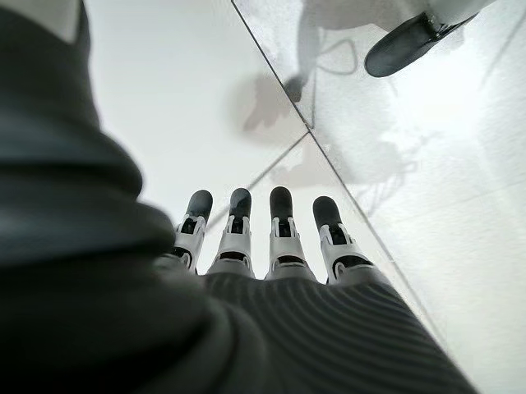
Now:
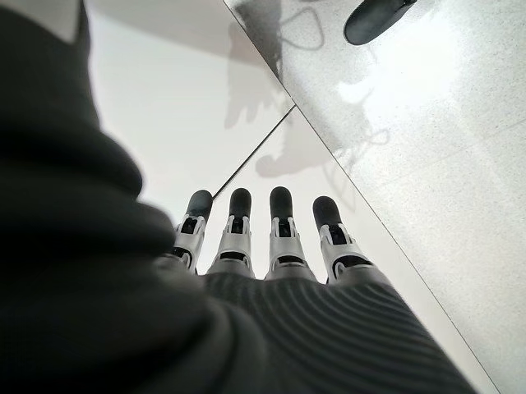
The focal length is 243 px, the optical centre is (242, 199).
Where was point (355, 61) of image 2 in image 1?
[374, 93]
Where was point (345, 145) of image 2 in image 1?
[358, 177]
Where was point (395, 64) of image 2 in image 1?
[417, 99]
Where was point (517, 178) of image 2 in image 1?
out of view
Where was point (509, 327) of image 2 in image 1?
out of view
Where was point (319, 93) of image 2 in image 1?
[334, 122]
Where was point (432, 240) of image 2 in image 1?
[447, 287]
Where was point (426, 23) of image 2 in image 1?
[452, 60]
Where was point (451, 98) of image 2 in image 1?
[475, 138]
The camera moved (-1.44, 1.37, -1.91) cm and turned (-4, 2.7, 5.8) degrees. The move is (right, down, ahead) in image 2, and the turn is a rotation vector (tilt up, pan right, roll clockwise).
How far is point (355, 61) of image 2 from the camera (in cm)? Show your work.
In image 1: (374, 93)
Lens distortion: small
With the camera's turn undone = (374, 93) rotated by (4, -2.7, -5.8) degrees = (352, 62)
Disparity in x = 352 - 355 = -3 px, too small to triangulate
Estimated depth: about 49.5 cm
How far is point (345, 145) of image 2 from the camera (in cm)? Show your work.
In image 1: (358, 177)
Lens distortion: small
With the camera's turn undone = (358, 177) rotated by (4, -2.7, -5.8) degrees = (342, 149)
Disparity in y = 149 - 145 = 4 px, too small to triangulate
Estimated depth: about 57.7 cm
